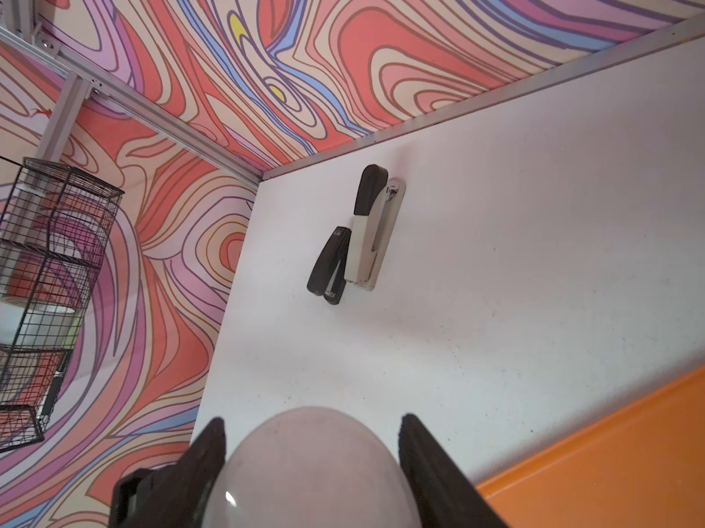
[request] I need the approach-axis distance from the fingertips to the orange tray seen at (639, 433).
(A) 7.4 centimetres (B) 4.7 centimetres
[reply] A
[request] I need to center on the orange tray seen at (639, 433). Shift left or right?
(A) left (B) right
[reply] B
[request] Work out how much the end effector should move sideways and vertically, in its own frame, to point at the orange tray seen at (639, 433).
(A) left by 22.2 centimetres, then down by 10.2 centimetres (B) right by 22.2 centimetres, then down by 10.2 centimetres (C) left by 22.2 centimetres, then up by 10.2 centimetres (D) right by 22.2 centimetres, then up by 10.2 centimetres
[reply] B
